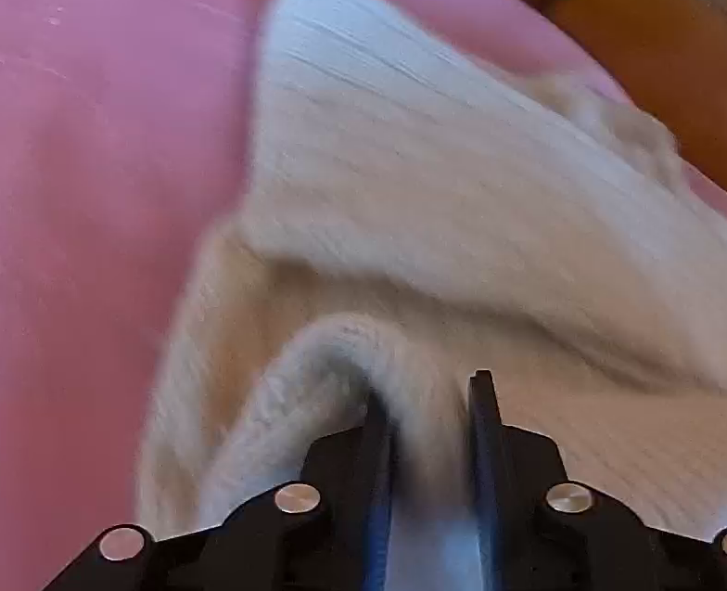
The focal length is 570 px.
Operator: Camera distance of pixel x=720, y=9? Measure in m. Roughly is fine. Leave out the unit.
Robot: 0.35
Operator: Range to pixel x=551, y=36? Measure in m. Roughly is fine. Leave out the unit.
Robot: 0.38
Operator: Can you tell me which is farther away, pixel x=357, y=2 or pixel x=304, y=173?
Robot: pixel x=357, y=2
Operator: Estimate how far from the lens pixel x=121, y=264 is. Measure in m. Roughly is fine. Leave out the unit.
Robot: 0.17
